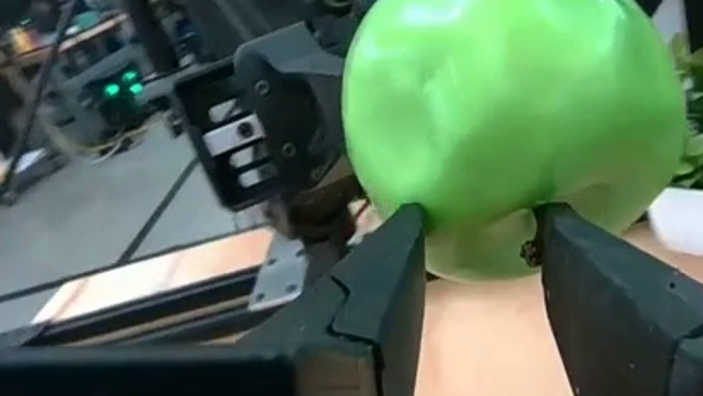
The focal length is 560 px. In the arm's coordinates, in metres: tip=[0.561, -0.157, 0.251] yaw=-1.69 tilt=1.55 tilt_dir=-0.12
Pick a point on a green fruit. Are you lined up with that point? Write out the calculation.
Green fruit: pixel (516, 94)
Going straight down, the gripper lands at: (482, 224)
Gap right in the image ≈ 0.012 m
Gap up in the image ≈ -0.004 m
Image right, in the arm's axes = (cos(yaw), sin(yaw)) = (cos(-1.69), sin(-1.69)) = (-0.119, -0.993)
Image up, in the arm's axes = (-sin(yaw), cos(yaw)) = (0.993, -0.119)
Move = gap right × image right + gap up × image up = 0.012 × (-0.119, -0.993) + (-0.004) × (0.993, -0.119) = (-0.005, -0.011) m
Goal = tip + move = (0.561, -0.157) + (-0.005, -0.011) = (0.556, -0.168) m
Length of the move = √((-0.005)² + (-0.011)²) = 0.012 m
Lined up (within 0.02 m)? 0.012 < 0.02, so yes
